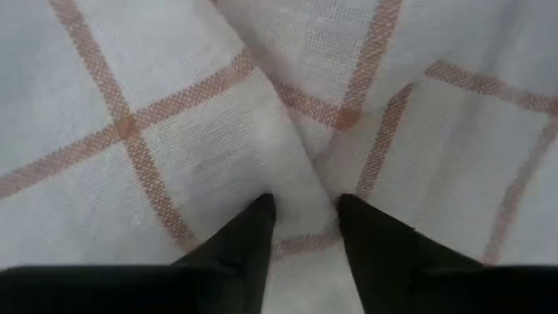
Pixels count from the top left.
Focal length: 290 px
Input: How far off is the towel at column 307, row 189 from whoever took this picture? [centimeters] Format: JSON
Output: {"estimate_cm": 11.3}
Input: Depth to the point at column 312, row 216, please. [centimeters] Format: JSON
Output: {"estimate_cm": 11.5}
Input: Find the depth of the point at column 349, row 85. [centimeters] Format: JSON
Output: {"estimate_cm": 10.9}
Input: Please report the distance between the lens and the point at column 539, row 147. [centimeters] Format: JSON
Output: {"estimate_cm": 11.5}
Input: the depth at the point at column 545, row 47? [centimeters] Format: JSON
Output: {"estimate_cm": 11.1}
Input: I want to know how far the point at column 447, row 150 is from the camera. [centimeters] Format: JSON
Output: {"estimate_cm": 11.6}
Input: I'd like the distance from the camera to the point at column 356, row 86. [centimeters] Format: JSON
Output: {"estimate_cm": 11.0}
